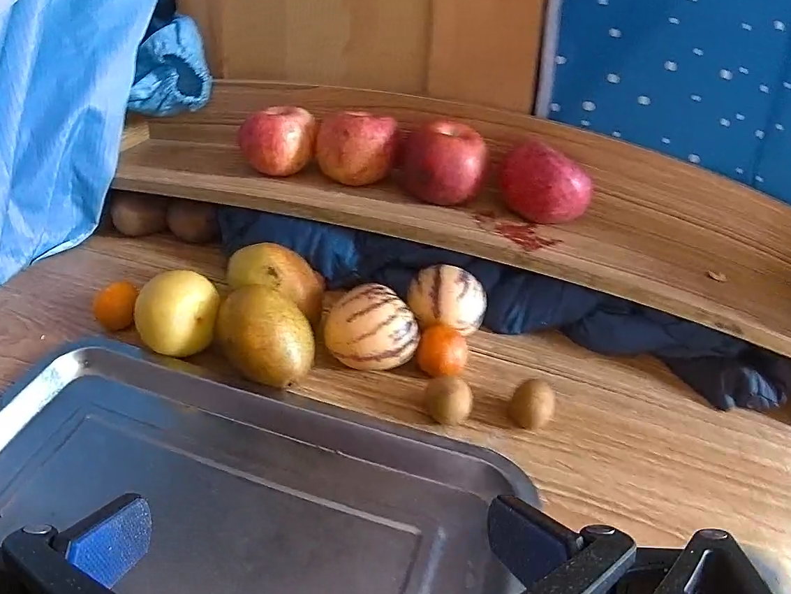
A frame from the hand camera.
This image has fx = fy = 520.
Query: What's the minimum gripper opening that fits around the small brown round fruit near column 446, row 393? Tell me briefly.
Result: Somewhere near 1.0 in.
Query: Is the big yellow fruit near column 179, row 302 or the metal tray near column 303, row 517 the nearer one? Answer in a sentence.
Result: The closer one is the metal tray.
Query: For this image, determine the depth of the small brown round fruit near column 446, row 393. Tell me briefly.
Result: Looks like 10.9 in.
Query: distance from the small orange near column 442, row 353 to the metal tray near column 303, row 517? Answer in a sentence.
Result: They're about 5.1 in apart.
